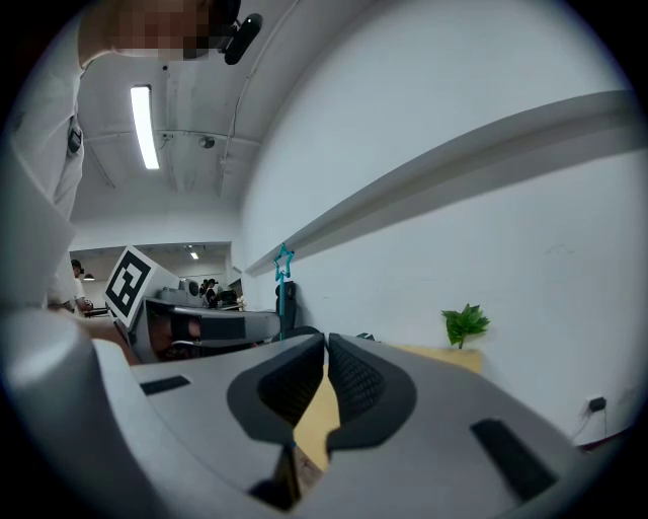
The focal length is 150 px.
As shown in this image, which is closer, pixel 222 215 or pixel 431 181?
pixel 431 181

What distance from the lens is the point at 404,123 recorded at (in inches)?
17.82

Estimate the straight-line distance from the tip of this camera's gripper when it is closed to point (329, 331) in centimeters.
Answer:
116.0

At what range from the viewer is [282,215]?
130.4cm

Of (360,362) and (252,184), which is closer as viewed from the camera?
(360,362)

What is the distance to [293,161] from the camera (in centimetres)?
114.3

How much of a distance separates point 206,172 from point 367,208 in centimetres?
329.6

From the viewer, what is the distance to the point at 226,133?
152.4cm

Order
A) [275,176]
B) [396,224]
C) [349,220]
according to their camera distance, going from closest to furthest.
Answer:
[396,224]
[349,220]
[275,176]

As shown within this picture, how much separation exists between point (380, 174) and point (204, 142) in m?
2.264

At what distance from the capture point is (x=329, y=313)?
1125mm

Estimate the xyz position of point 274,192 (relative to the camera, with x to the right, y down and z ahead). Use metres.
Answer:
(-0.524, -0.669, 1.449)

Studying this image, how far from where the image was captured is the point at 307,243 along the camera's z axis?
4.299 feet

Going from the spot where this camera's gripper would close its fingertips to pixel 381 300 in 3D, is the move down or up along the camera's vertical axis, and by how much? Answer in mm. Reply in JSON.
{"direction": "down", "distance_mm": 178}

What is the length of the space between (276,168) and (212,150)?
167.1 centimetres

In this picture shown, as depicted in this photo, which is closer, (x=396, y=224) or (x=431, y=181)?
(x=431, y=181)

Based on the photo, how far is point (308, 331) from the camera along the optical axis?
3.725ft

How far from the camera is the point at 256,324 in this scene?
12.1cm

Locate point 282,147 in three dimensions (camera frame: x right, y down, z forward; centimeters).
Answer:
(-43.4, -110.5, 131.2)

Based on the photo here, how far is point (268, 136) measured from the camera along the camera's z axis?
5.533 feet

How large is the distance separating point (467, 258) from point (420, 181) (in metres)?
0.383

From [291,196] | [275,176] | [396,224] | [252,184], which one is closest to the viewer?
[396,224]

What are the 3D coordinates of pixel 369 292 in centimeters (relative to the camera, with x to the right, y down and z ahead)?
(24.3, 19.8, 83.8)

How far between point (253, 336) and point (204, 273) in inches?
301.23

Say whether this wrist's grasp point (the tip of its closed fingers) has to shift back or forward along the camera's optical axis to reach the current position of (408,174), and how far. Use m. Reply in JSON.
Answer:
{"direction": "forward", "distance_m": 0.445}

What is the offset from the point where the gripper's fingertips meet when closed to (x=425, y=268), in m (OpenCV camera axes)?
(0.441, -0.007, 0.491)

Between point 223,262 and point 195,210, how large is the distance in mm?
3770
